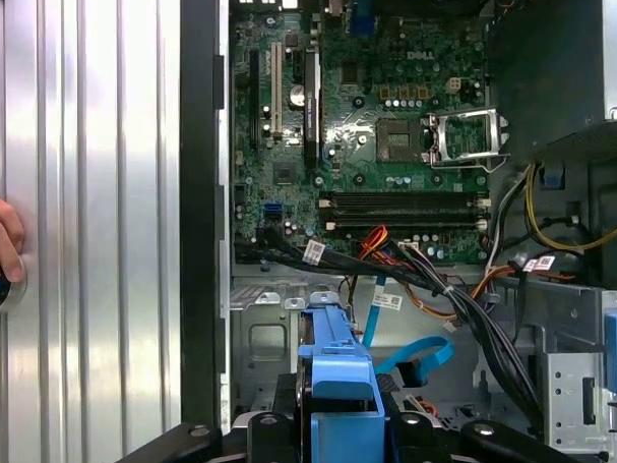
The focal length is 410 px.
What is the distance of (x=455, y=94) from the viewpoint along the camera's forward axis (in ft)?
1.281

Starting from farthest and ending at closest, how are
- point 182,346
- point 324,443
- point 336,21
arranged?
point 336,21 > point 182,346 > point 324,443

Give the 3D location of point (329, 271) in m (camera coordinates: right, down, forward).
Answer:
(0.017, 0.031, 0.317)

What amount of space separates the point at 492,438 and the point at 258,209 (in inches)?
11.89

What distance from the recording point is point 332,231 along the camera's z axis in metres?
0.378

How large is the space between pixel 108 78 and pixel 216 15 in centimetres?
22.7

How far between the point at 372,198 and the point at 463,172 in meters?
0.092

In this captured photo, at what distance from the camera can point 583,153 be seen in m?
0.340

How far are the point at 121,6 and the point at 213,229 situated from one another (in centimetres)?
31.6

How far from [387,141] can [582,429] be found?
0.268m

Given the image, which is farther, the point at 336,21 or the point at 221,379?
the point at 336,21

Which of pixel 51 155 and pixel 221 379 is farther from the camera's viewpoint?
pixel 51 155

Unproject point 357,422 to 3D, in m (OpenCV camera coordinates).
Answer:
(0.014, 0.054, 0.112)

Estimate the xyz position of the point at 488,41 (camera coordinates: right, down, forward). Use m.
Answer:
(0.175, -0.185, 0.393)

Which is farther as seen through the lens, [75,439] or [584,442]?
[75,439]

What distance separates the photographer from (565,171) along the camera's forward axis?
15.73 inches

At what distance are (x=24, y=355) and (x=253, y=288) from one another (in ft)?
0.807

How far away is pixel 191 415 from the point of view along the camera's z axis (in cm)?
22.1

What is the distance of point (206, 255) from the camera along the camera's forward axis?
0.225 meters

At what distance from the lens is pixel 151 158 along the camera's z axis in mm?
400

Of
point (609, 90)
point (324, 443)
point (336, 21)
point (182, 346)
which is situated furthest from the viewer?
point (336, 21)

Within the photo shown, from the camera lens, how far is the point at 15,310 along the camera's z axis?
39.3 cm

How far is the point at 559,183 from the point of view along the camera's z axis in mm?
399
